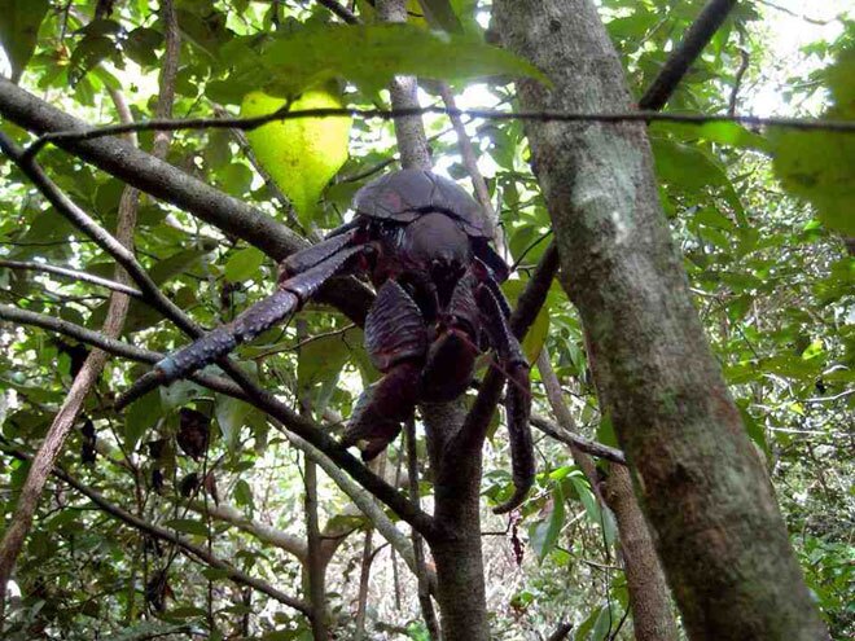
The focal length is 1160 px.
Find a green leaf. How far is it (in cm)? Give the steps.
Position in the image: (371, 61)
Endpoints: (226, 56), (534, 66)
Span in the image = sqrt((534 - 226)^2 + (66 - 56)^2) = 308 px
True span: about 15.5 cm
Depth = focal length * true span / span in the image = 1160 * 15.5 / 308 = 58.4 cm
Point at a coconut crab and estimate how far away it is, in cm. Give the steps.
Position in the image: (404, 310)
Endpoints: (283, 268), (521, 348)
Span in the image = sqrt((521 - 283)^2 + (348 - 268)^2) = 251 px
True span: about 18.9 cm
Depth = focal length * true span / span in the image = 1160 * 18.9 / 251 = 87.3 cm
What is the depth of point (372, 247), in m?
0.902
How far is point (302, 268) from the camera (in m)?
0.867
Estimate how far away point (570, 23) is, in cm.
70.0
